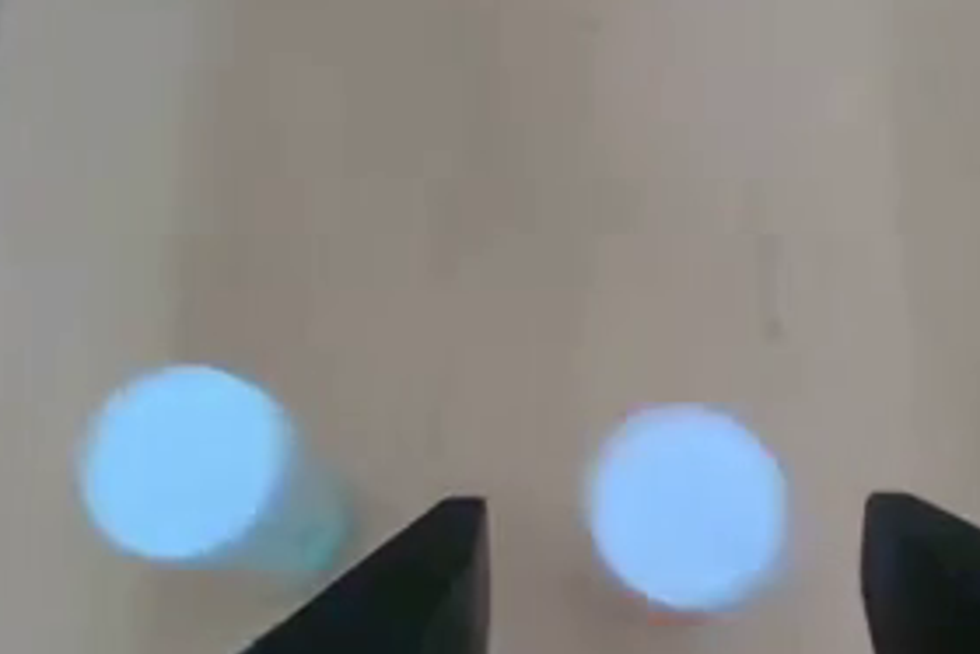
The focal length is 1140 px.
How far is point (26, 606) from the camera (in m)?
0.204
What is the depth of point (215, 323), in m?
0.219
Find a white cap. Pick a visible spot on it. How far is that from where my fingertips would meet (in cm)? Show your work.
Where the fingertips would meet: pixel (701, 548), depth: about 10.9 cm
White cap: pixel (687, 480), depth: about 14.8 cm
Forward = object depth - fingertip depth = 14.8 - 10.9 = 3.9 cm
Right of the fingertips: about 0.2 cm
Down from the fingertips: about -0.2 cm
Total distance = sqrt(forward^2 + right^2 + down^2) = sqrt(3.9^2 + 0.2^2 + (-0.2)^2) = 3.9 cm
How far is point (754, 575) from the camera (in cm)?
14.5
